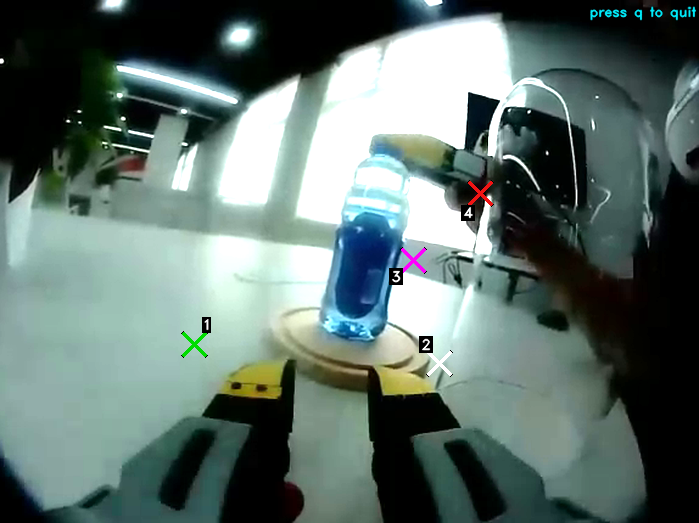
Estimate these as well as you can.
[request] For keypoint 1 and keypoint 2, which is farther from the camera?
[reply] keypoint 2
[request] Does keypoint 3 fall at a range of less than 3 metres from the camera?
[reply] Yes.
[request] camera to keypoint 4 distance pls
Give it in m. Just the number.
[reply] 0.25
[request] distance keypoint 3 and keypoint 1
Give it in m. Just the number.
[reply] 1.47
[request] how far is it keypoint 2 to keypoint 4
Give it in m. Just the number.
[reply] 0.19
